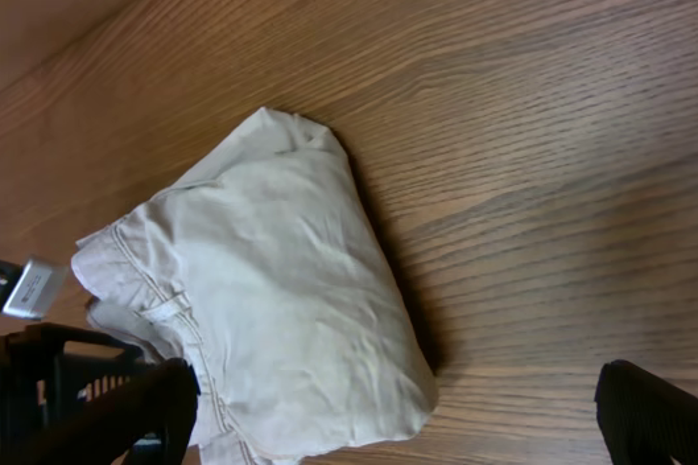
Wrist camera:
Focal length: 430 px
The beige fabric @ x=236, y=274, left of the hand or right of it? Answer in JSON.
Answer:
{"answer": "left"}
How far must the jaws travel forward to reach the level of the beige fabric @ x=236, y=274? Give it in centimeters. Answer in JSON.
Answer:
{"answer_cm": 20.4}
